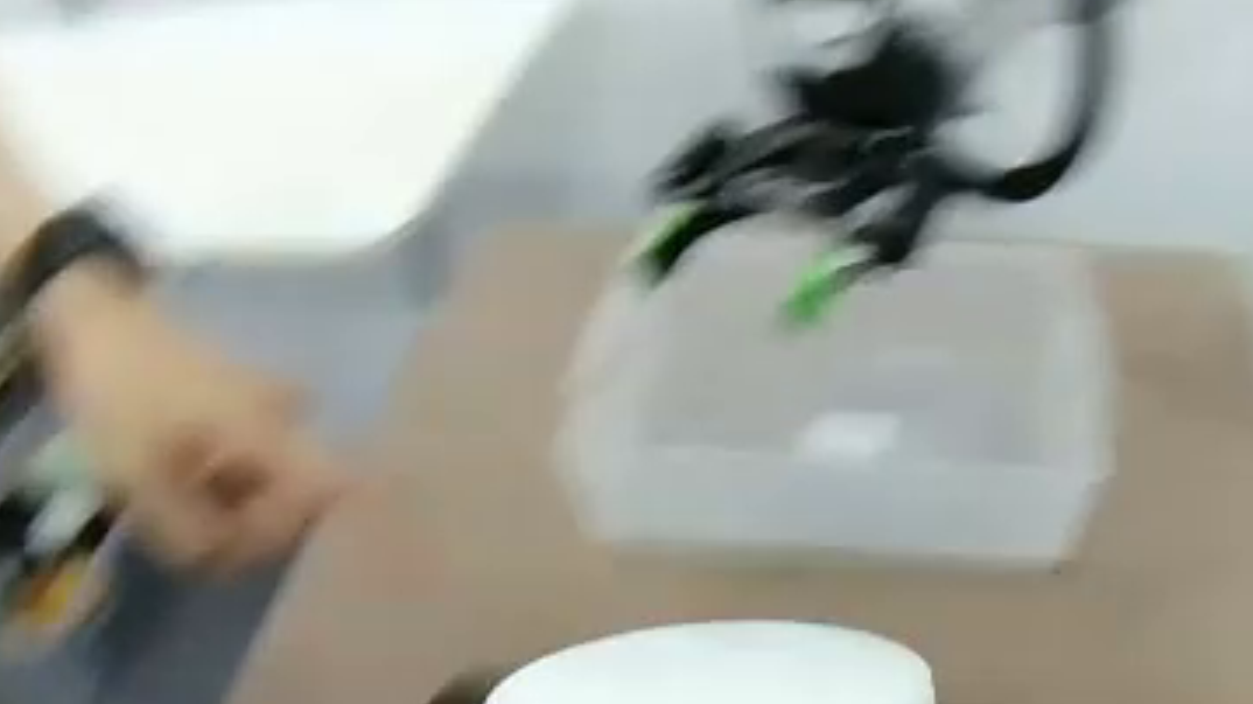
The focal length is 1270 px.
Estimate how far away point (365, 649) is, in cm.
66.9
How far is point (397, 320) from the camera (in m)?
1.828
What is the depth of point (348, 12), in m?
1.360
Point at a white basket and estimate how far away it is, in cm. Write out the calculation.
Location: (929, 422)
Opposite edges: (568, 380), (1110, 407)
Span in pixels = sqrt((1110 - 568)^2 + (407 - 380)^2) = 543 px
True span: about 29.8 cm
Depth = focal length * true span / span in pixels = 1270 * 29.8 / 543 = 69.7 cm
